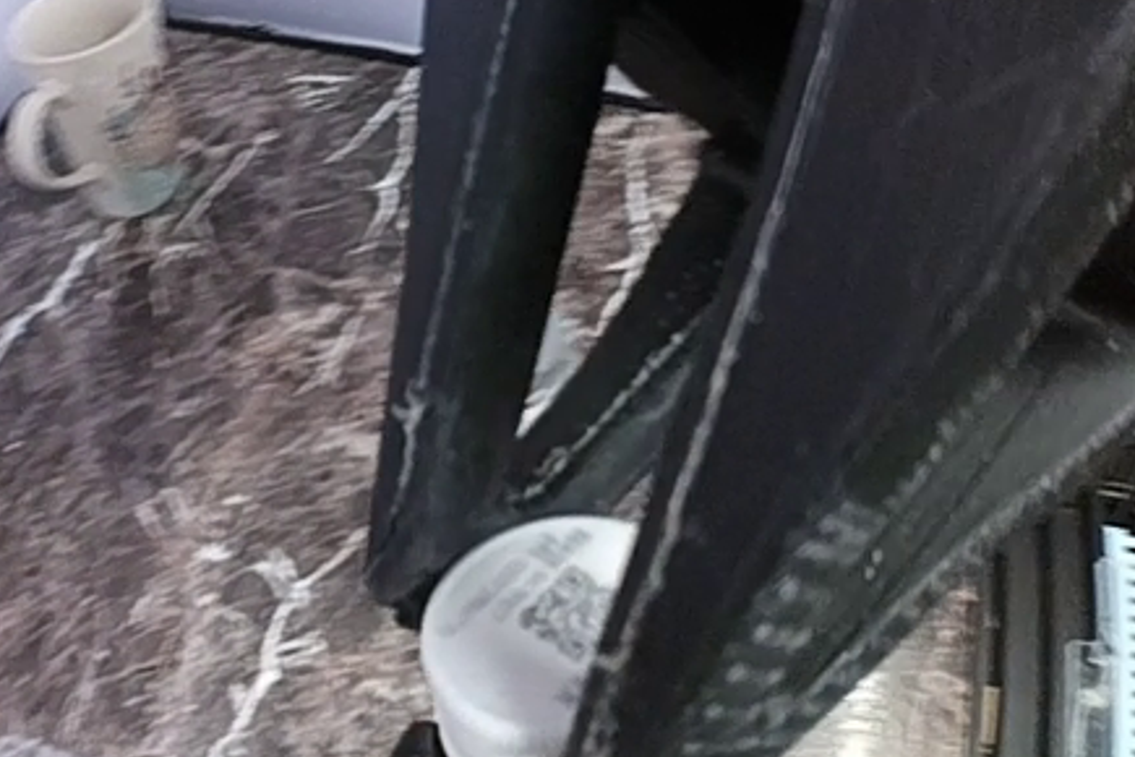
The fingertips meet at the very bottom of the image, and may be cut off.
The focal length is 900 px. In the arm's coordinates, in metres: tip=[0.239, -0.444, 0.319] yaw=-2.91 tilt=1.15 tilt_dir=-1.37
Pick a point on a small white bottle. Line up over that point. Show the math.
Small white bottle: at (510, 633)
Where the gripper would land: (576, 753)
Gap right in the picture ~ -0.007 m
Gap up in the picture ~ 0.004 m
Picture right, in the arm's axes = (cos(yaw), sin(yaw)) = (cos(-2.91), sin(-2.91)) = (-0.973, -0.230)
Picture up, in the arm's axes = (-sin(yaw), cos(yaw)) = (0.230, -0.973)
Move = gap right * picture right + gap up * picture up = -0.007 * (-0.973, -0.230) + 0.004 * (0.230, -0.973) = (0.008, -0.002) m
New position = tip + move = (0.239, -0.444) + (0.008, -0.002) = (0.247, -0.446) m
Distance to move = sqrt(0.008**2 + (-0.002)**2) = 0.008 m
Lined up to begin with (within 0.02 m)? 0.008 < 0.02, so yes
